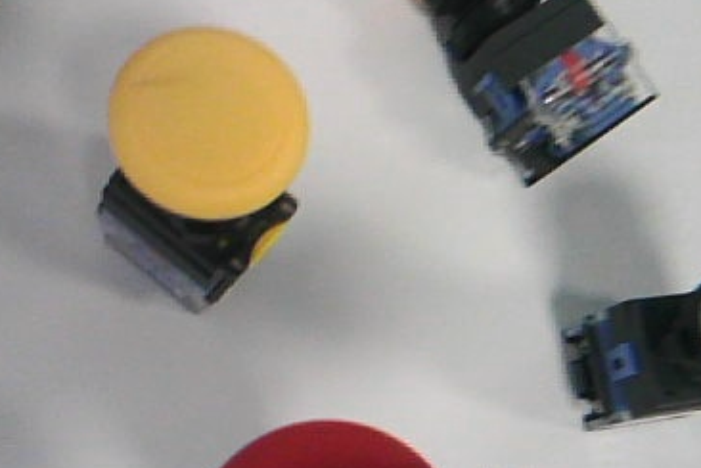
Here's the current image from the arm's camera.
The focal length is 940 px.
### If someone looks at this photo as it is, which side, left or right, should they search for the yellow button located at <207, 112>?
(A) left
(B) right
(A)

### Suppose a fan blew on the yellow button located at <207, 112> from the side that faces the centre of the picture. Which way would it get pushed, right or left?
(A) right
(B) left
(B)

